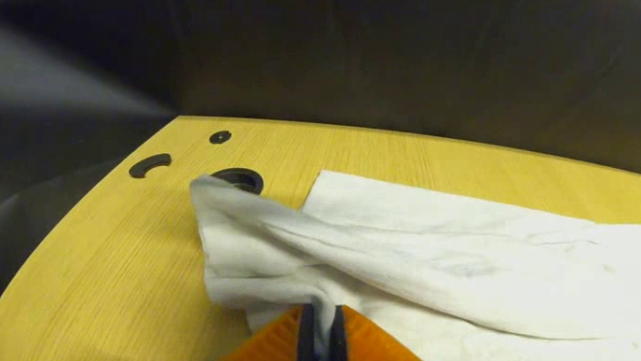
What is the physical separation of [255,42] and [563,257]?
12.65 inches

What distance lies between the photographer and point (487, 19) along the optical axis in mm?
174

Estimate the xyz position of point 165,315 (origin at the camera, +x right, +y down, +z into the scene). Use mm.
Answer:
(-85, 82, 130)

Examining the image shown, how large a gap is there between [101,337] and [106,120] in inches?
12.31

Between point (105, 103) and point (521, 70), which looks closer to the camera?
point (521, 70)

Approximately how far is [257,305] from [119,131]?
332 mm

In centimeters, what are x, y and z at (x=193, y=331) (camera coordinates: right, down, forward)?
(-6.6, 8.8, 12.6)

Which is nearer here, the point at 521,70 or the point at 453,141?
the point at 521,70

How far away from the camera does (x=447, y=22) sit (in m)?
0.189

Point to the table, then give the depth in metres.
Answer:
(102, 312), 0.122 metres

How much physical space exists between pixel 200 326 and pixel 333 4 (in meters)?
0.260

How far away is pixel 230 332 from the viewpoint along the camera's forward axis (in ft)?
0.422

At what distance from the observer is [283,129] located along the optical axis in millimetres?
324

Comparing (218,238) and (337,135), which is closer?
(218,238)

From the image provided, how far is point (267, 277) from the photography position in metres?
0.149

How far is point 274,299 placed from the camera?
5.37 inches

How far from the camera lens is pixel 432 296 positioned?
12.9 centimetres

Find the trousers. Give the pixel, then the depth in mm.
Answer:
(475,266), 157 mm

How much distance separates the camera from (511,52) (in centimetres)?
19.3
